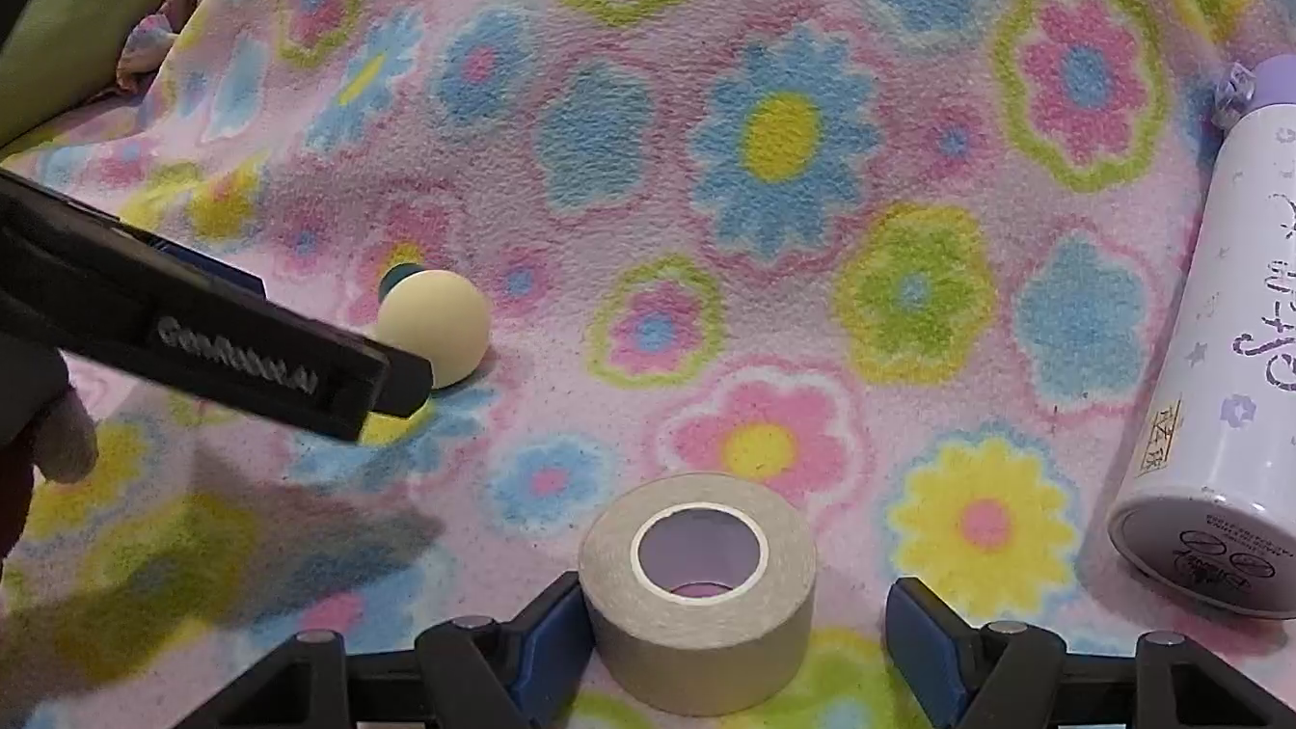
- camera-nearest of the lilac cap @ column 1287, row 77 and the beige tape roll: the beige tape roll
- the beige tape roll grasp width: 1.5 inches
